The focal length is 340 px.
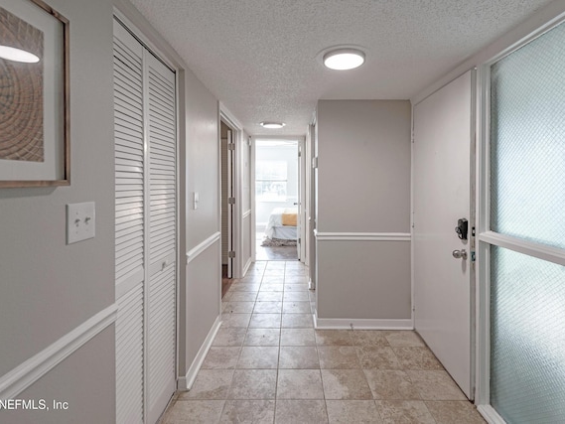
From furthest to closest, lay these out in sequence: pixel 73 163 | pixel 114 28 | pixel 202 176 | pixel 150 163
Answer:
pixel 202 176
pixel 150 163
pixel 114 28
pixel 73 163

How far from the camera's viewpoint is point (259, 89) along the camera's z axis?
2.65 metres

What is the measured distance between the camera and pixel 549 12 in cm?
142

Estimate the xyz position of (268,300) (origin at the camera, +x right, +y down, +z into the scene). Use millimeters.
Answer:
(-158, 990, 3759)

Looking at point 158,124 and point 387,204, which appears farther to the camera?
point 387,204

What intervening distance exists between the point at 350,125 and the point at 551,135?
5.44 feet

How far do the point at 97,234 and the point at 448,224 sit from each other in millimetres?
2085

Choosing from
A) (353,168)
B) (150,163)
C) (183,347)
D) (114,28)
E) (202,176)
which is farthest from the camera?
(353,168)

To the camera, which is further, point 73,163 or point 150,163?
point 150,163

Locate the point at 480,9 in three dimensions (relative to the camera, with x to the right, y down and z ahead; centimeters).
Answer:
(86, -88, 148)

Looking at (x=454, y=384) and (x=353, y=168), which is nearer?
(x=454, y=384)

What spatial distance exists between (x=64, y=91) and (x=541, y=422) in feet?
7.45

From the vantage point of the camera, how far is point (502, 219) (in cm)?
182

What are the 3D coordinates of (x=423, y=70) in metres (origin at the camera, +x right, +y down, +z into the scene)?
(0.93, -0.93, 2.24)

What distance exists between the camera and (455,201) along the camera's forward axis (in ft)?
7.15

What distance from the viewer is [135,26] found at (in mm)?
1509

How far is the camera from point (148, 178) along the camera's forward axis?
65.7 inches

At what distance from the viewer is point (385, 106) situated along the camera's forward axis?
9.65 feet

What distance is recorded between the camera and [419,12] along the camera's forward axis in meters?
1.49

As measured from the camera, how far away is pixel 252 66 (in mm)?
2132

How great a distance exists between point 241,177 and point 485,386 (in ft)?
11.6

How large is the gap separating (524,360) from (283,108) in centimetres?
265

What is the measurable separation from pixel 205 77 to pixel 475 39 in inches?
65.7
